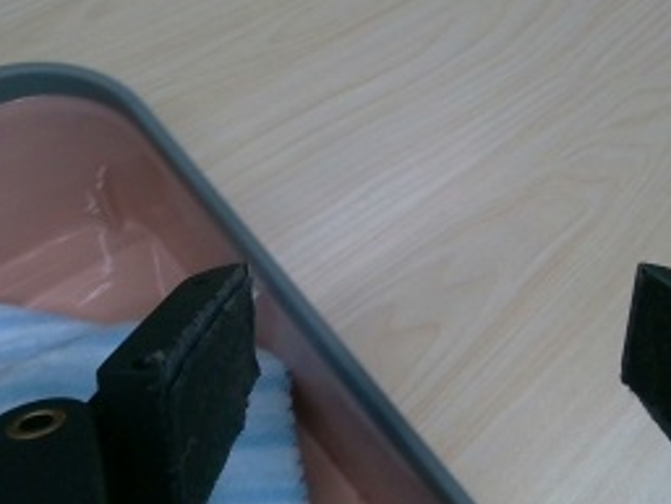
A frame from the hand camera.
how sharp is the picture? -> it's a bit soft and grainy, without much fine detail.
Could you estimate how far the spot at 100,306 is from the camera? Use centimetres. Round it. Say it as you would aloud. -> twenty-six centimetres
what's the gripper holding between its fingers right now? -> nothing, the fingers are apart
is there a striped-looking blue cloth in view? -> yes, there is
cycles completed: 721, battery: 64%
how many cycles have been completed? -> 721 cycles
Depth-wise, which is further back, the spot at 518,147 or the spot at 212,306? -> the spot at 518,147
